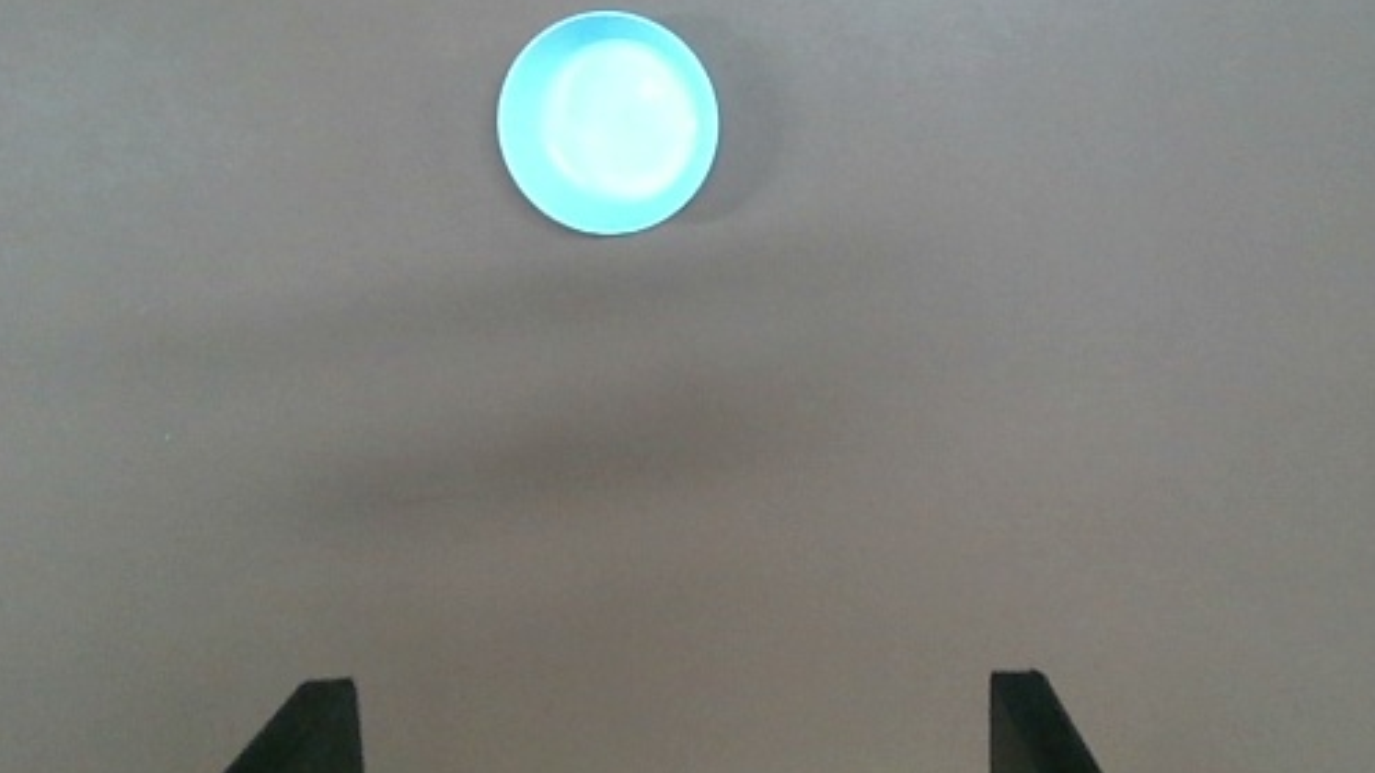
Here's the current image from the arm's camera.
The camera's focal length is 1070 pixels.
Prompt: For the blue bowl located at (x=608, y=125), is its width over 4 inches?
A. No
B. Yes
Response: B. Yes

